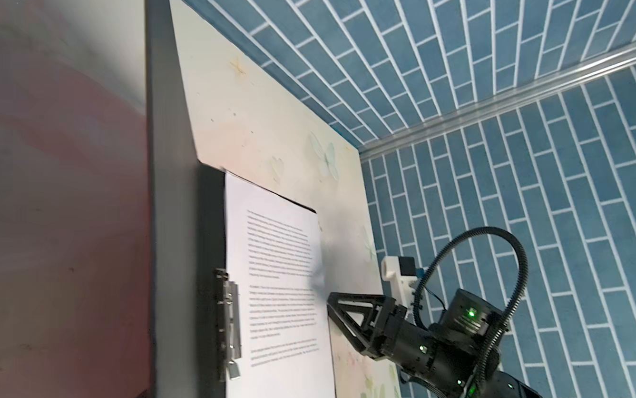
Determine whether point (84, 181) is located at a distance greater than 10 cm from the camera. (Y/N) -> Y
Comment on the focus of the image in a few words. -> Slightly soft, with small text hard to read.
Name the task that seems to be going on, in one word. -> Unclear
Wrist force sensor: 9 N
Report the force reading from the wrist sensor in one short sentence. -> The wrist force sensor reads 9 N.
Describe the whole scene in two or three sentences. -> A black robot arm with a two-fingered gripper and a looping black cable reaches over a pale surface with faint painted decorations, next to a black clipboard holding a sheet of printed text. Blue brick-patterned tiles with light grout lines fill the background. The view is tilted, with a dark grey edge and a blurry reddish area on the left.
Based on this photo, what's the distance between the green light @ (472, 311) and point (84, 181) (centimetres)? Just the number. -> 41.1
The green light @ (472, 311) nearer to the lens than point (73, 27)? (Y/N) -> N
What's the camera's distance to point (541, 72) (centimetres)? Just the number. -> 70.9
